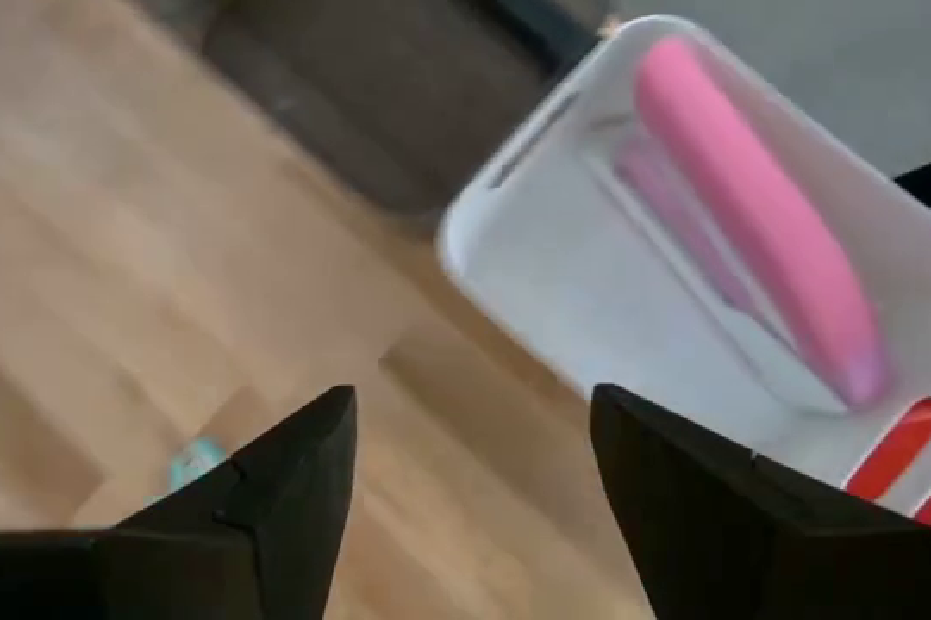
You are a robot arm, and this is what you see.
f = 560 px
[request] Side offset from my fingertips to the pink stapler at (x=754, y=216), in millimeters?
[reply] Right by 116 mm
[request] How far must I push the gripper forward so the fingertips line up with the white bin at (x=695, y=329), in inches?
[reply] 6.2 in
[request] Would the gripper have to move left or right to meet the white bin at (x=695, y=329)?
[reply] Right
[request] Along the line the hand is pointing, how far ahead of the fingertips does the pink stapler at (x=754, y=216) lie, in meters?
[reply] 0.119 m
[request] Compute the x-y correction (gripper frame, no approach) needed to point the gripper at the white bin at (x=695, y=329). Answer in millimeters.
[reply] Right by 120 mm, down by 49 mm
